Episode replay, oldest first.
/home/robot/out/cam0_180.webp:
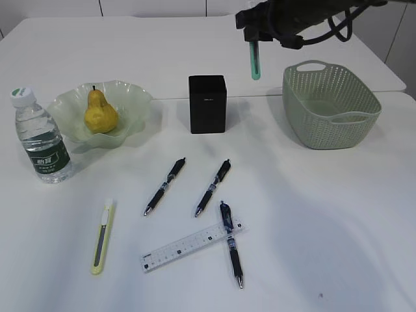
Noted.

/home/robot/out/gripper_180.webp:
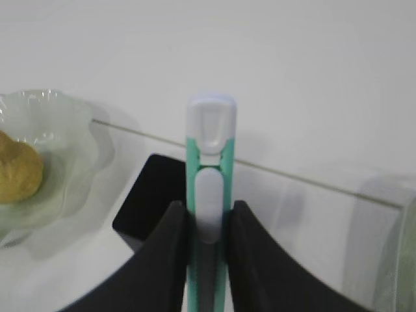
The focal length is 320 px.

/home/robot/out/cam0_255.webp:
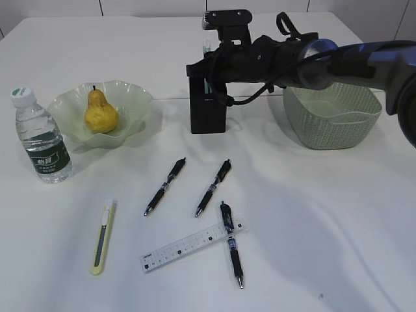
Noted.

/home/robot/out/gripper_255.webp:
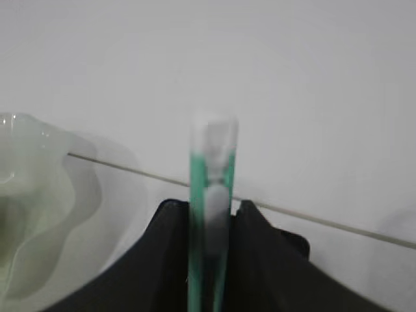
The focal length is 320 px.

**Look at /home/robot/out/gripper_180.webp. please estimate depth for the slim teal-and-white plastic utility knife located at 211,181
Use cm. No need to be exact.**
Close to 10 centimeters.

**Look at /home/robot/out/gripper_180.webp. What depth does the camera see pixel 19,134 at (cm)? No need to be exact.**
I'd estimate 45 centimeters.

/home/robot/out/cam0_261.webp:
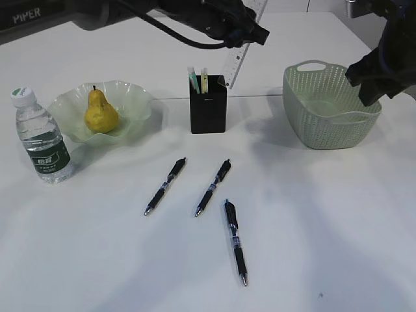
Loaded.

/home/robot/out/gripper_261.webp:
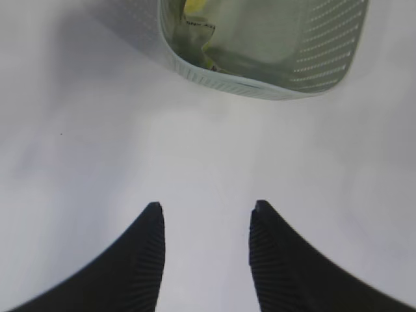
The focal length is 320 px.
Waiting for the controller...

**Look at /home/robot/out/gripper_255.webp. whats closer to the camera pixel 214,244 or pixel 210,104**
Looks like pixel 214,244.

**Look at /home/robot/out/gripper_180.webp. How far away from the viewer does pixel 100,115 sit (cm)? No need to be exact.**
48 centimeters or so.

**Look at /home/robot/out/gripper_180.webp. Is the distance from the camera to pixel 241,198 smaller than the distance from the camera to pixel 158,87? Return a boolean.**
true

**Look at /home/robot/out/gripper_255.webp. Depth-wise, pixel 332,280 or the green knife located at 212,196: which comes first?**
I'd say pixel 332,280.

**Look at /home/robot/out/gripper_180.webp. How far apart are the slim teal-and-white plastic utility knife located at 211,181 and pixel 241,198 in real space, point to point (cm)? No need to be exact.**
About 27 centimeters apart.

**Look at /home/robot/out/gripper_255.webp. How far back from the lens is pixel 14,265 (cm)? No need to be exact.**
Approximately 25 centimeters.

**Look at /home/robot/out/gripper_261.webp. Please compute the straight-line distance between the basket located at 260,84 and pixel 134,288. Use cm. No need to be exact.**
Best guess: 18 centimeters.

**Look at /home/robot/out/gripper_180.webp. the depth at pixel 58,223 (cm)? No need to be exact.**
Estimated at 38 centimeters.

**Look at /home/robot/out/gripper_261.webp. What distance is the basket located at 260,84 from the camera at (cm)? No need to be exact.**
Roughly 23 centimeters.

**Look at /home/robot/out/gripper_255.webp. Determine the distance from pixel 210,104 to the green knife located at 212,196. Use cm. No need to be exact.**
Best guess: 28 centimeters.

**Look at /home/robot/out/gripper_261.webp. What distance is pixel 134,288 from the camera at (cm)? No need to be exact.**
Roughly 8 centimeters from the viewpoint.

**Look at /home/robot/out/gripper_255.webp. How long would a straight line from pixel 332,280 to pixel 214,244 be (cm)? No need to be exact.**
The distance is about 5 centimeters.

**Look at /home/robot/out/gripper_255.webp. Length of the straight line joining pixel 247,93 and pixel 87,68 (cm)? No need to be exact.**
My estimate is 25 centimeters.

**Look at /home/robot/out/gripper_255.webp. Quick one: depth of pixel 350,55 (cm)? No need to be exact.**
Looks like 42 centimeters.

